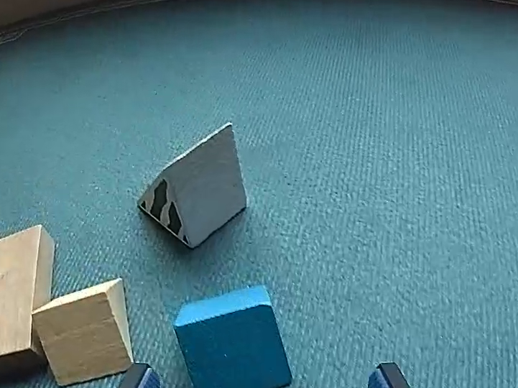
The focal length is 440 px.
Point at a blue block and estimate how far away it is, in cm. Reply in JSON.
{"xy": [233, 344], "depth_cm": 12.7}
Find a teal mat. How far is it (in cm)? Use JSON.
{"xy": [408, 124], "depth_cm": 20.2}
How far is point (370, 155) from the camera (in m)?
0.19
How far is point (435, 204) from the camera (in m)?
0.17
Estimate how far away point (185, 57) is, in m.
0.28
